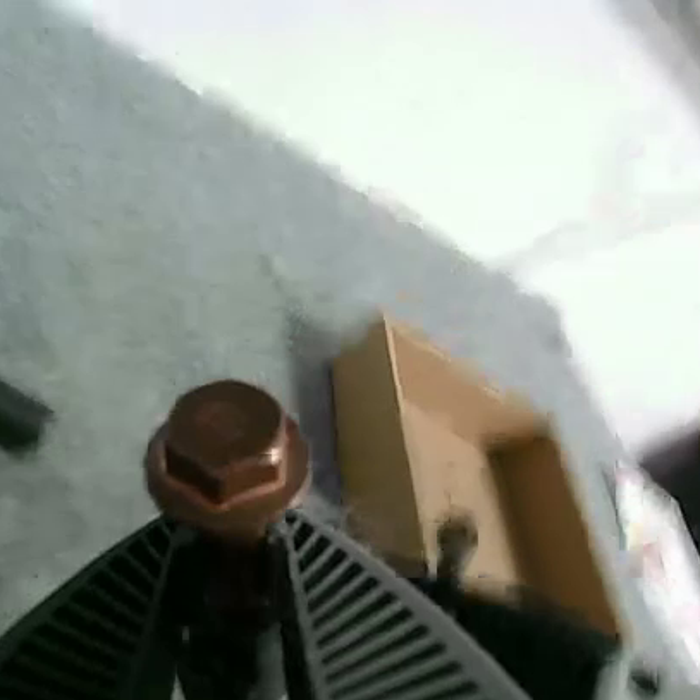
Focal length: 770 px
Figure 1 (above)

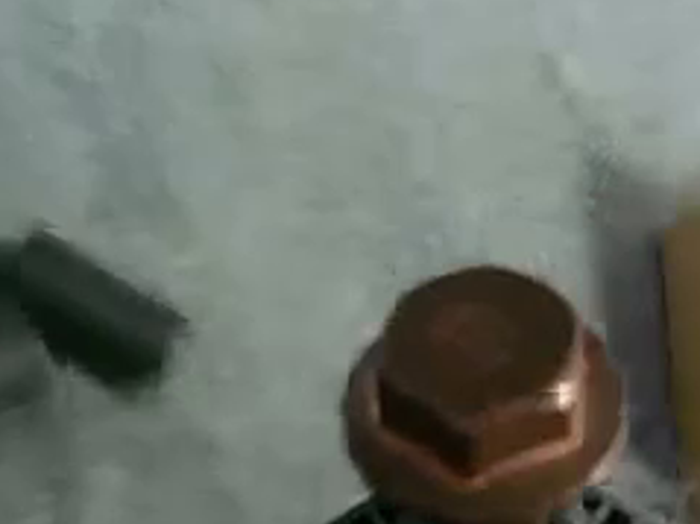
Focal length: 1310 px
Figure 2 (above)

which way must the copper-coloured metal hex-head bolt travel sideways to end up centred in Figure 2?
left
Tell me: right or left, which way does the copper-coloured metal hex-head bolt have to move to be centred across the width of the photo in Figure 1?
right
